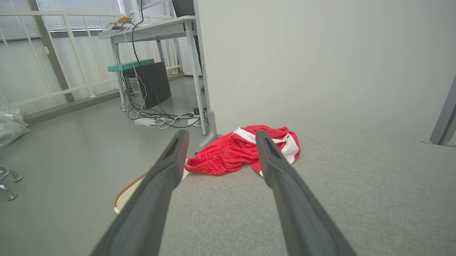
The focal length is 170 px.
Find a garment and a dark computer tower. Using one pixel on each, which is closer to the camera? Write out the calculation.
Garment: pixel (221, 159), depth ≈ 37.3 cm
Dark computer tower: pixel (154, 69), depth ≈ 190.5 cm
Comparison: 37.3 < 190.5
Closer: garment
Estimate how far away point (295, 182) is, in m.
0.069
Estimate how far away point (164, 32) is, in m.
1.182
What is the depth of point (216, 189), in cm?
32.1
